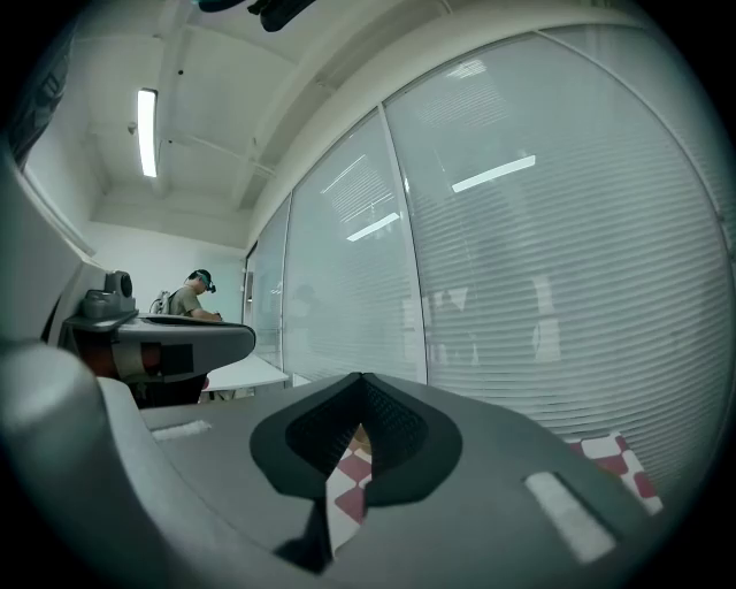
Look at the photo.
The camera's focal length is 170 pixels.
sensor-to-surface at (342, 154) distance: 0.919 meters.
the surface at (500, 287) depth (from camera): 0.375 meters.
measured depth of the surface at (395, 211): 0.614 meters.
